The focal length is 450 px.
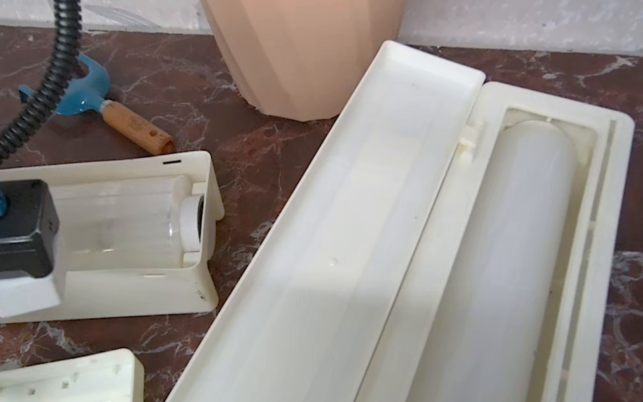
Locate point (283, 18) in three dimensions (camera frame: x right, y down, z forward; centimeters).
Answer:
(-2.8, -12.1, 31.4)

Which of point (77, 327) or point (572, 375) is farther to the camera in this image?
point (77, 327)

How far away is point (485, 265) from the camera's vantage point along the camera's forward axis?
0.260 metres

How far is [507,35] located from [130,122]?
399 mm

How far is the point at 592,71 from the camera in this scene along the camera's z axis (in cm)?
44.3

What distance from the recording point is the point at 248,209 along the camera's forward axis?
0.366 meters

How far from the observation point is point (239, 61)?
0.370 metres

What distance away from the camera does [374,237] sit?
25.5 centimetres

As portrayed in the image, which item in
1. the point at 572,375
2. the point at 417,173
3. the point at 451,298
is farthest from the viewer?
the point at 417,173

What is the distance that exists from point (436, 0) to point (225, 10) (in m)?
0.254

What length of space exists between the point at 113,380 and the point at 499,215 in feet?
0.845

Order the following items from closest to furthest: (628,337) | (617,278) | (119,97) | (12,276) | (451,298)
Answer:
(12,276), (451,298), (628,337), (617,278), (119,97)

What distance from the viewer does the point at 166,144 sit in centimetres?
38.6

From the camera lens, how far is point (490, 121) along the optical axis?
30.3cm

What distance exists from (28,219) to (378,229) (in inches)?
6.80

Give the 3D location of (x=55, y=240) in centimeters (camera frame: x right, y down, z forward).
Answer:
(-11.3, 1.5, 17.9)

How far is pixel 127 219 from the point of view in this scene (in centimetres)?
28.1

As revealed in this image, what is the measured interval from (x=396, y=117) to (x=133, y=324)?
230 mm

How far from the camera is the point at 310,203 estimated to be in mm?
265

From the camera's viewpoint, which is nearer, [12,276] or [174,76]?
[12,276]

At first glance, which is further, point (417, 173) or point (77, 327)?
point (77, 327)

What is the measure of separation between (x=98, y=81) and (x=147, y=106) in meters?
0.056

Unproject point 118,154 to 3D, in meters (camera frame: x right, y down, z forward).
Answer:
(-0.191, -0.041, 0.403)
